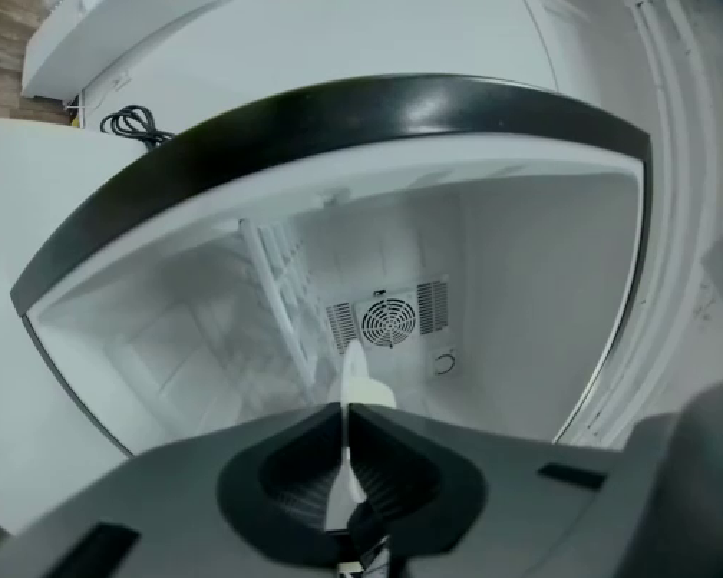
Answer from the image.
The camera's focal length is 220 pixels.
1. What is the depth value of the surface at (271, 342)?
About 306 millimeters.
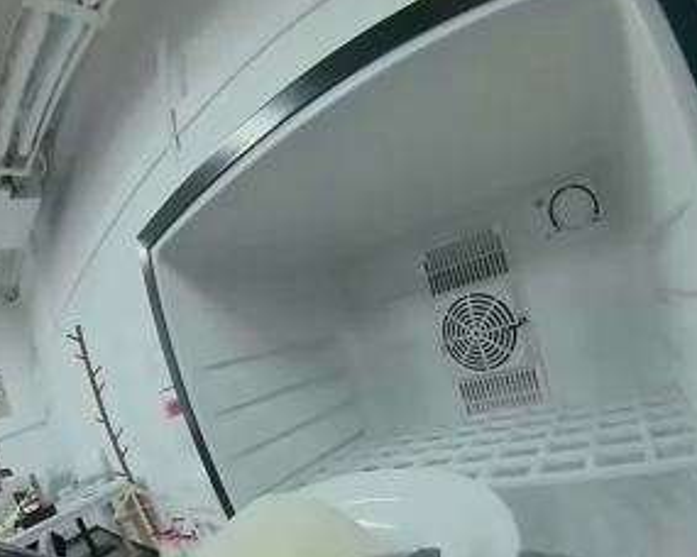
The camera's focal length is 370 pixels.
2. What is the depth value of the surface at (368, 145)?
About 245 millimeters.
